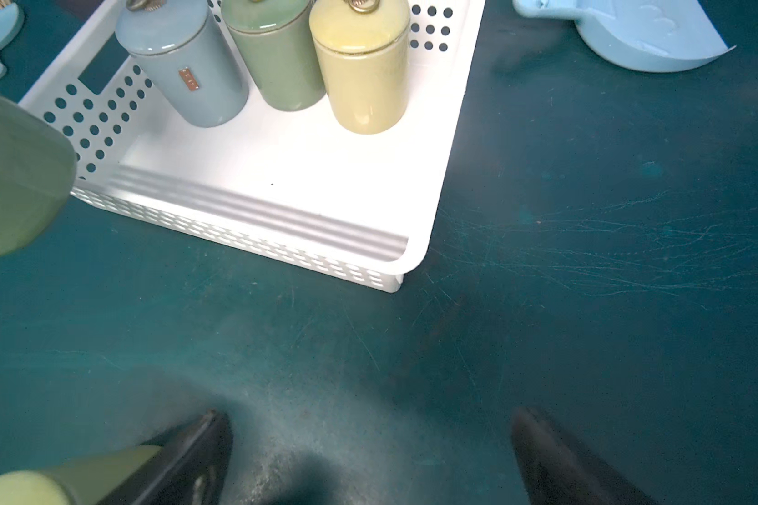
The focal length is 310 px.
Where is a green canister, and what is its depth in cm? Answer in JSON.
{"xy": [270, 31], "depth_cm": 25.2}
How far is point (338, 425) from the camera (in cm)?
22.2
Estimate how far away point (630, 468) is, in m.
0.201
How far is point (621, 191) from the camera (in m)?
0.269
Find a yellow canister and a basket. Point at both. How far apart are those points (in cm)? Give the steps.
Yellow canister: at (358, 29), depth ≈ 23.1 cm
Basket: at (334, 211), depth ≈ 28.5 cm
Offset in the image plane ≈ 12.2 cm
Depth offset = 28.5 - 23.1 = 5.4 cm
Distance = √(offset in the image plane² + depth offset²) = √(12.2² + 5.4²) = 13.3 cm
